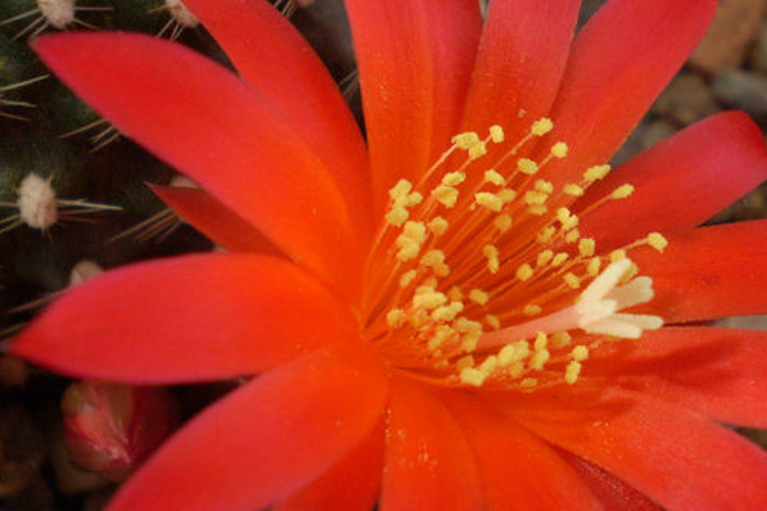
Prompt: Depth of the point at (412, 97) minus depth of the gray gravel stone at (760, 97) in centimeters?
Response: -3.5 cm

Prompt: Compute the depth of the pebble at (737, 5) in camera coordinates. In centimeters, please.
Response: 12.5 cm

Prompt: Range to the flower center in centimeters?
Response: 9.0 cm

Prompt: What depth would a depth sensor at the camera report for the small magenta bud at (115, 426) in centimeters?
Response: 8.7 cm

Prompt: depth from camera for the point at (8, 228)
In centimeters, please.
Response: 8.7 cm

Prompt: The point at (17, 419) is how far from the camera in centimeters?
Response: 9.5 cm

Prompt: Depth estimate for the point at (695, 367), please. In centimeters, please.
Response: 8.5 cm

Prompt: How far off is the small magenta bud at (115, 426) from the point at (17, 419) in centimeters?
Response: 1.0 cm

